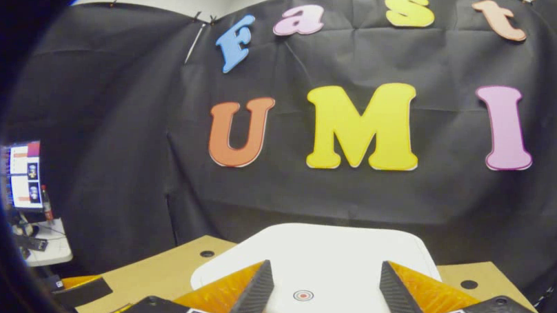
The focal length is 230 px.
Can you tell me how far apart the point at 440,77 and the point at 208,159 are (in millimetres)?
934

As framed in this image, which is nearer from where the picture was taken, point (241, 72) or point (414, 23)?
point (414, 23)

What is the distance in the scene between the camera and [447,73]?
481 millimetres

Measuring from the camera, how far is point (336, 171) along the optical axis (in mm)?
646

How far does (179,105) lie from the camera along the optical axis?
105.4 centimetres

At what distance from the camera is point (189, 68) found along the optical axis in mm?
1076

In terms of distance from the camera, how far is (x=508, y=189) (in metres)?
0.34

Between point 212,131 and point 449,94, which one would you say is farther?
point 212,131

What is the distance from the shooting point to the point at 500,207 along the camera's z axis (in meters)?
0.36

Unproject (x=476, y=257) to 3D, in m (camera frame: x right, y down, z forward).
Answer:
(0.590, 0.353, 0.394)

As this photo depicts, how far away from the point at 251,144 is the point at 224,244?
458 millimetres

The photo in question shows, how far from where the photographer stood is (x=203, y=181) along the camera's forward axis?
0.92 m

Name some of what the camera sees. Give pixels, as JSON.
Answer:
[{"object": "bin", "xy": [336, 272]}]

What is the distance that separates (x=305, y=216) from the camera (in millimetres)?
687

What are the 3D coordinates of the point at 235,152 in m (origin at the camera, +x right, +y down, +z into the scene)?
(-0.169, -0.021, 0.843)

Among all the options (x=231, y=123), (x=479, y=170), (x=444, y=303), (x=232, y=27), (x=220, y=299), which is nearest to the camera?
(x=444, y=303)

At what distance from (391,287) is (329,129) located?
1.987 feet

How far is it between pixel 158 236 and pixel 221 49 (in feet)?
3.63
